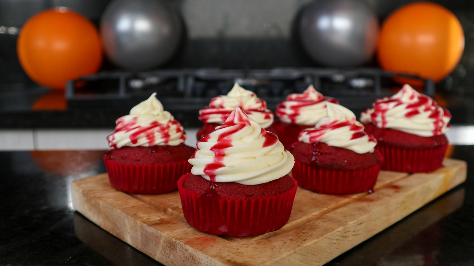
1. Set the gripper width for the cupcake near (238, 180): how wide is it?
A. 0.132 m
B. 0.448 m
C. 0.243 m
D. 0.071 m
D
2. Jaw opening for the white frosting swirl near (241, 153)?
A. 0.135 m
B. 0.062 m
B
3. ok so the gas stove top near (219, 82) or the red cupcake liner near (235, 212), which is the big one
A. the gas stove top
B. the red cupcake liner
A
4. Tell me which of the red cupcake liner near (235, 212) and the gas stove top near (219, 82) sits nearer to the lens.
A. the gas stove top
B. the red cupcake liner
B
5. Now find how far the gas stove top near (219, 82) is from the red cupcake liner near (235, 212).
A. 0.556 m
B. 0.901 m
A
